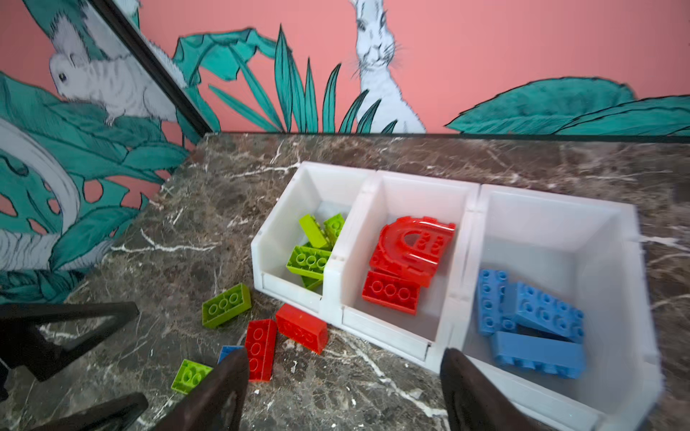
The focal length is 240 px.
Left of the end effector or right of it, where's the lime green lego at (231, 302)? left
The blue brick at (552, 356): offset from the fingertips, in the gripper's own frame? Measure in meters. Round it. right 0.18, down 0.10, forward 0.07
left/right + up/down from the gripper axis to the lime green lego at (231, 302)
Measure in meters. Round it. left 0.15, down 0.16
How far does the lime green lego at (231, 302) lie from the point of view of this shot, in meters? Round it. 0.34
